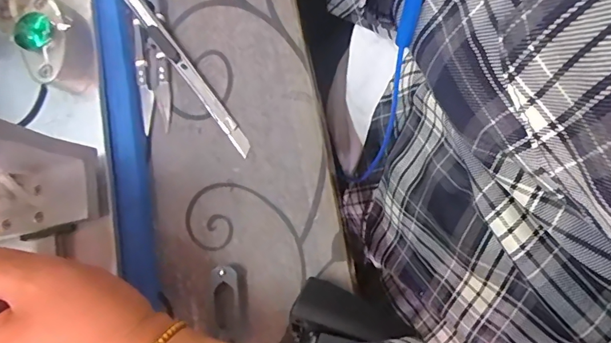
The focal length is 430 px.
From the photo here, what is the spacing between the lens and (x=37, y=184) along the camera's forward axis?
27.3 cm

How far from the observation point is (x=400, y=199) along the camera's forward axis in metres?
0.28

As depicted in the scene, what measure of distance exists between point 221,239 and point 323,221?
68mm

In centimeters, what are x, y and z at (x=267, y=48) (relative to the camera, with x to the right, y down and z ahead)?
(-2.5, -8.5, 29.9)

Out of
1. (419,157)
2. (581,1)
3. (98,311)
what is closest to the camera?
(581,1)

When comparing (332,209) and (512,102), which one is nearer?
(512,102)

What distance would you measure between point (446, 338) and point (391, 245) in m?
0.08

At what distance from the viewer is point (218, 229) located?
0.29 m

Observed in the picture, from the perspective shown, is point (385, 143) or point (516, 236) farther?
point (385, 143)

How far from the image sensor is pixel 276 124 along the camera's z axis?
29.3 cm

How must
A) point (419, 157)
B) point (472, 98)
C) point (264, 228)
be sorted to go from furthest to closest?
1. point (264, 228)
2. point (419, 157)
3. point (472, 98)

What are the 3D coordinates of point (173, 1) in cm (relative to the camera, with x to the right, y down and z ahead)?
(-9.2, -12.1, 31.6)

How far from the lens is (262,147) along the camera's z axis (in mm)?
292

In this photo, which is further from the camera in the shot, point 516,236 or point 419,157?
point 419,157

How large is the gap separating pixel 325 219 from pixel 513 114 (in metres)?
0.16

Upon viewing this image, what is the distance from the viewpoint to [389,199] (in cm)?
29.0

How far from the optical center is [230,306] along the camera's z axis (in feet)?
0.93

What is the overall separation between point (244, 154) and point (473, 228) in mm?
153

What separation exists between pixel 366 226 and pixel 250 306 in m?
0.10

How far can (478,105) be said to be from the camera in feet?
0.47

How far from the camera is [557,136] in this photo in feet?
0.37

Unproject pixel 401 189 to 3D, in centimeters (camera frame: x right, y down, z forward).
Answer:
(6.3, 1.2, 27.4)

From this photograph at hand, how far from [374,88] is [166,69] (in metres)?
0.14
